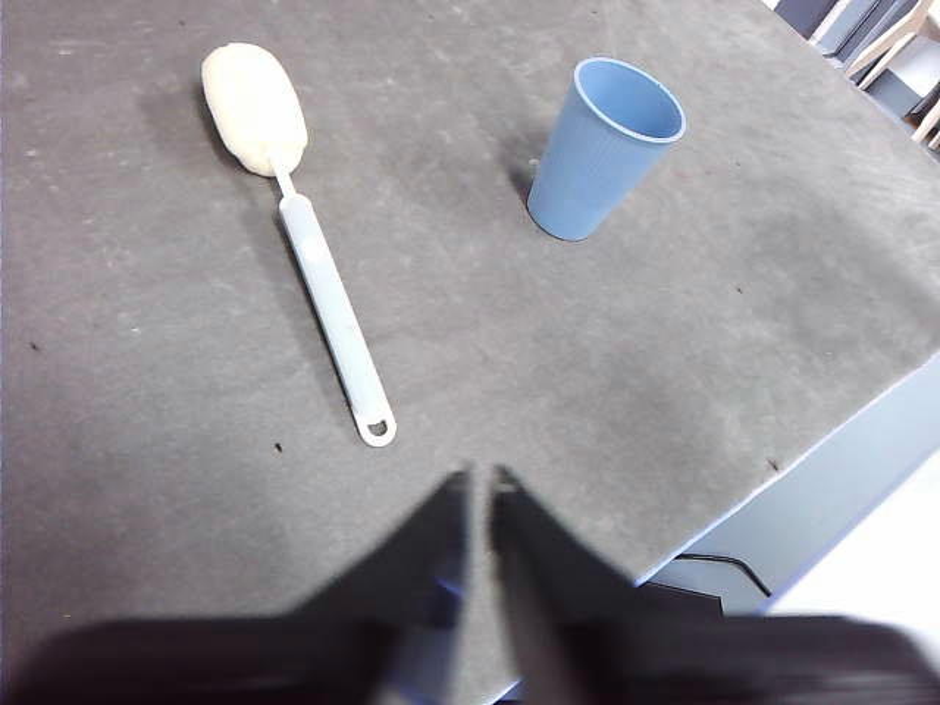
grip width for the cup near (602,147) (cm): 7
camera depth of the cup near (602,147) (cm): 43
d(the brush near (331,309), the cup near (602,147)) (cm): 20
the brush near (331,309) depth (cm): 38
